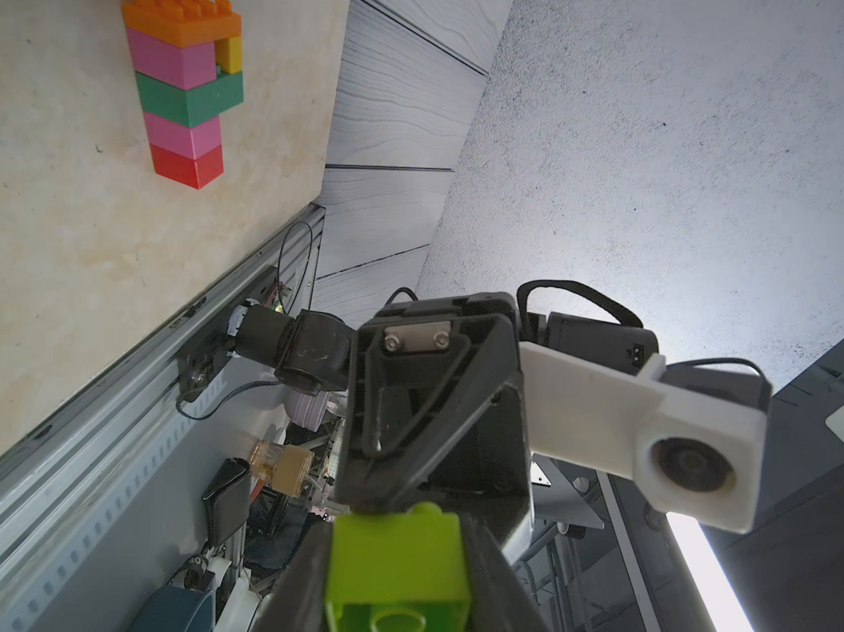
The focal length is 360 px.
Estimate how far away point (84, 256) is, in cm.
21.7
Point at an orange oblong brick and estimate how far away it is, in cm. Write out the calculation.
Pixel: (183, 18)
Opposite edges: (124, 20), (239, 15)
Size in pixels = √((239 − 124)² + (20 − 15)²) = 115 px
True size ≈ 6.8 cm
Depth = focal length × true size / size in pixels = 360 × 6.8 / 115 = 21.3 cm
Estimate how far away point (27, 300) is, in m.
0.193
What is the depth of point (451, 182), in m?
0.673
